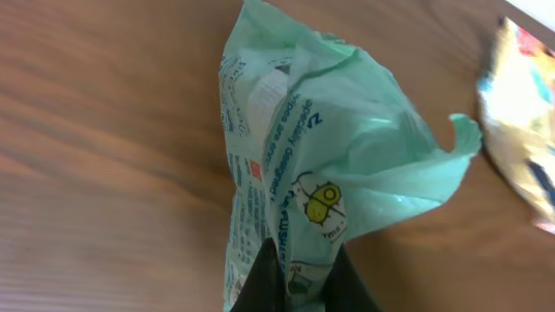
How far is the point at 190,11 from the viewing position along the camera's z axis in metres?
0.248

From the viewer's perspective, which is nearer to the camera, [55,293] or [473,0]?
[55,293]

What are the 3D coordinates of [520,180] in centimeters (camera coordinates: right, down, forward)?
(25.5, 2.6, 33.9)

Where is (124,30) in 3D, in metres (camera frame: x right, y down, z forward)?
(-0.102, -0.084, 0.225)

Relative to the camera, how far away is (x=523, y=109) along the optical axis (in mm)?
342

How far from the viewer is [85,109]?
0.677 ft

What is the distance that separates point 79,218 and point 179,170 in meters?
0.061

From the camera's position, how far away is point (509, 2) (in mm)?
449

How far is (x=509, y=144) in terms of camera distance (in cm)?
34.3

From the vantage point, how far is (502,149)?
0.349 metres

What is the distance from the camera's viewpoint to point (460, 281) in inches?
12.01

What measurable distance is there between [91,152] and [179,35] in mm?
101

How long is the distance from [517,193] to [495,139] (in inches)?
2.81

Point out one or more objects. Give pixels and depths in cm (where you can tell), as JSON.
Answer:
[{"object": "yellow snack bag", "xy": [545, 135], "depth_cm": 32.9}, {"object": "mint-green packet", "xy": [307, 135]}, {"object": "wooden table", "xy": [79, 103], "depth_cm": 20.6}]

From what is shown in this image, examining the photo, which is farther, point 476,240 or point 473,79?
point 473,79

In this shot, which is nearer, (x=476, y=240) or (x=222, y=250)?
(x=222, y=250)

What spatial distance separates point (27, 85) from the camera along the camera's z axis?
0.197 metres

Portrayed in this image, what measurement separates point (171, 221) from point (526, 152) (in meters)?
0.345
